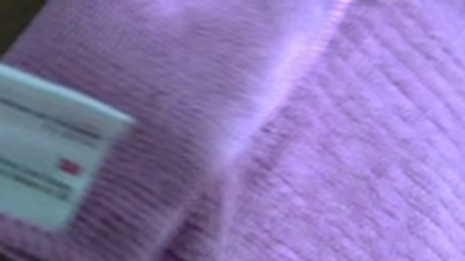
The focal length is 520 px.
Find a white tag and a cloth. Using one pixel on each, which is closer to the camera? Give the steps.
White tag: at (48, 134), depth ≈ 10.0 cm
Cloth: at (384, 31), depth ≈ 17.4 cm
Compare the depths: 10.0 < 17.4
Closer to the camera: white tag
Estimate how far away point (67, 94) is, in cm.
10.0
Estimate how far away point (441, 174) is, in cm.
17.8
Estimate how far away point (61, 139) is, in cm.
10.0
